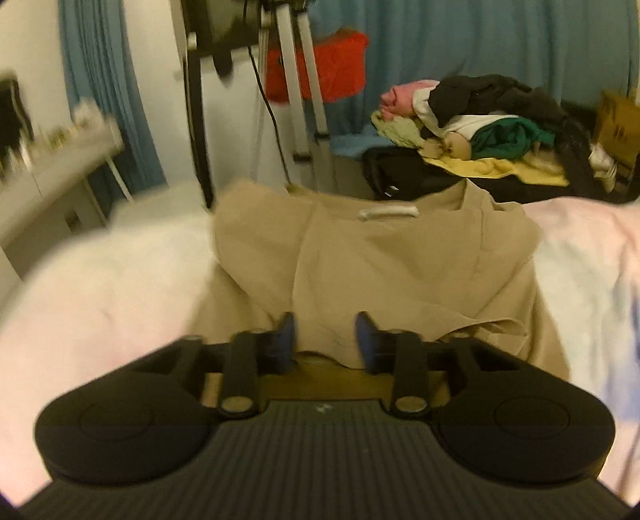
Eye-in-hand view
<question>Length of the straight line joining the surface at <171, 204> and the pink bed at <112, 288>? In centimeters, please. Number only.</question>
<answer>80.0</answer>
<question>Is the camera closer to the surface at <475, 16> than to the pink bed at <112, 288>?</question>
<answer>No</answer>
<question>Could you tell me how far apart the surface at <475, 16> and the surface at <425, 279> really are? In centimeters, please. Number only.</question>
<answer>123.5</answer>
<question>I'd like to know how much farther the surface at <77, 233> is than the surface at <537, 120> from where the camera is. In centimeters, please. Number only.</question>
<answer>52.2</answer>
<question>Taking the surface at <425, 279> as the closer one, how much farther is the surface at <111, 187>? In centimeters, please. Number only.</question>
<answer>110.2</answer>
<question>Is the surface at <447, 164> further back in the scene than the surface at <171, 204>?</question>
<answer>No</answer>
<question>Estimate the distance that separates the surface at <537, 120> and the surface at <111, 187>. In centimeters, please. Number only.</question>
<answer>190.9</answer>
